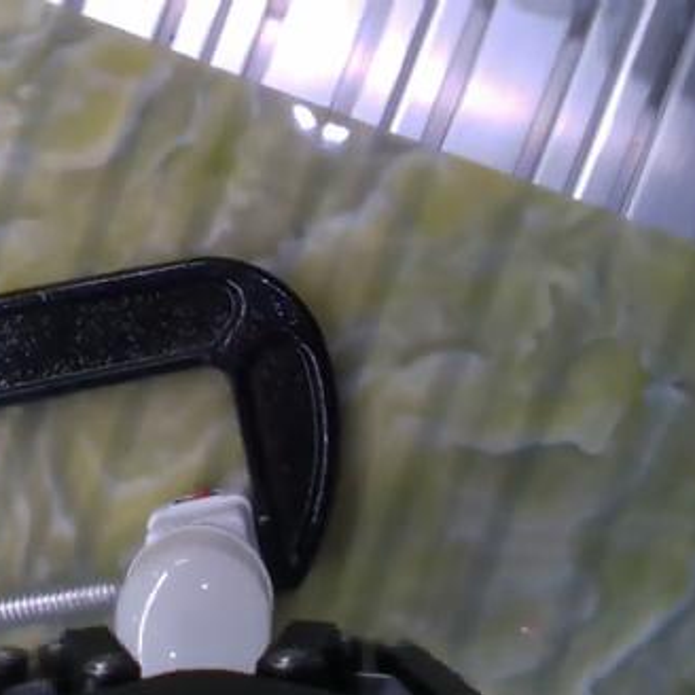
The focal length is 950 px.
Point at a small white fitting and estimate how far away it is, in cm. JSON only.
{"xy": [193, 604], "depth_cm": 30.1}
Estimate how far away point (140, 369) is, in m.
0.387
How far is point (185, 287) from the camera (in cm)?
38.6
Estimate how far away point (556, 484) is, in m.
0.396
